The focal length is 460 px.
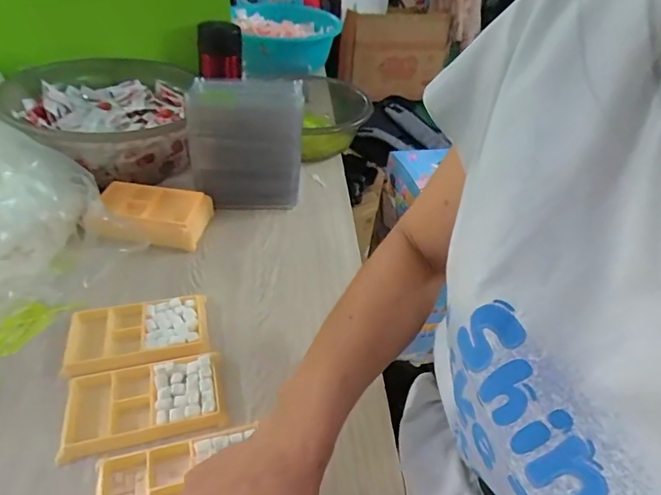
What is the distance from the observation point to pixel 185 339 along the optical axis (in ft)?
1.54

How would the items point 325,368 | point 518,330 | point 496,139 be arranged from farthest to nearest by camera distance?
point 325,368
point 496,139
point 518,330

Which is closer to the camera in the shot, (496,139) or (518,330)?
(518,330)

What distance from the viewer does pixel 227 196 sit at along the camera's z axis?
64.5cm

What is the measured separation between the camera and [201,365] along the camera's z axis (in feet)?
1.45

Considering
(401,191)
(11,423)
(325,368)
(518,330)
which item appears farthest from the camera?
(401,191)

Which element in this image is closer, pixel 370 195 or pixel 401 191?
pixel 401 191

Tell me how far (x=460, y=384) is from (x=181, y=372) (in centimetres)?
28.7

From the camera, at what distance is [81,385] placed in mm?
425

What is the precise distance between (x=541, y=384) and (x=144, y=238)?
49.9 cm

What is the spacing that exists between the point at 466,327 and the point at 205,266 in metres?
0.40

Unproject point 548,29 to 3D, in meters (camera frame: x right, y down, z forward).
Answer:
(0.104, -0.104, 0.219)

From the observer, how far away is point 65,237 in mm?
554

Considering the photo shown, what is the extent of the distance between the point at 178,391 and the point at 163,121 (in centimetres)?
49.1

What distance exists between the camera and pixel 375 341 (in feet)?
1.20

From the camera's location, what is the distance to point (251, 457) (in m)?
0.30

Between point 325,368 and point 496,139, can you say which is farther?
point 325,368

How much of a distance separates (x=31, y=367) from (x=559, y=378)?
463 mm

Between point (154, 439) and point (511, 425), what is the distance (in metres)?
0.31

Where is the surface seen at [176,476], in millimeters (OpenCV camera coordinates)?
(-124, 184, 369)

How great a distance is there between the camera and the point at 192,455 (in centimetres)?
38.1

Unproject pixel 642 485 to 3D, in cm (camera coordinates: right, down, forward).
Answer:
(11.9, 9.1, 17.5)

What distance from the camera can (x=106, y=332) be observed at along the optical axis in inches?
18.41
